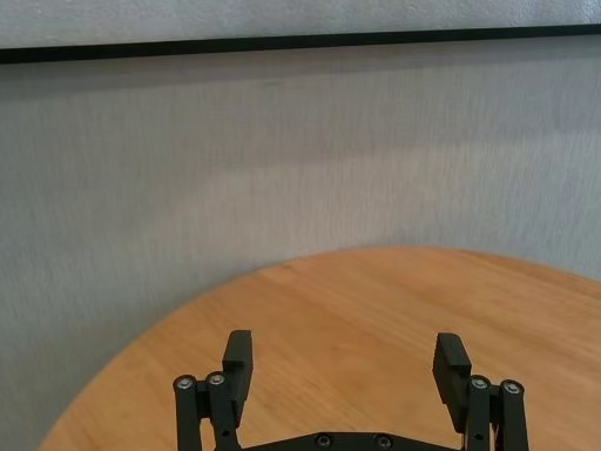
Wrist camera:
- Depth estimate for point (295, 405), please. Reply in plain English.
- Seen from the camera, point (295, 405) lies at a depth of 35.5 cm.
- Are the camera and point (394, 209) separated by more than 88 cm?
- no
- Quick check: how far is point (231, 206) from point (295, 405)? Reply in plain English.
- The Euclidean distance from point (231, 206) to point (295, 405) measures 22.8 cm.
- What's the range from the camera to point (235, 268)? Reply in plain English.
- Point (235, 268) lies at roughly 53.5 cm from the camera.
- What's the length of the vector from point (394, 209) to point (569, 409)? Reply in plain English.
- The vector from point (394, 209) to point (569, 409) has a length of 29.0 cm.
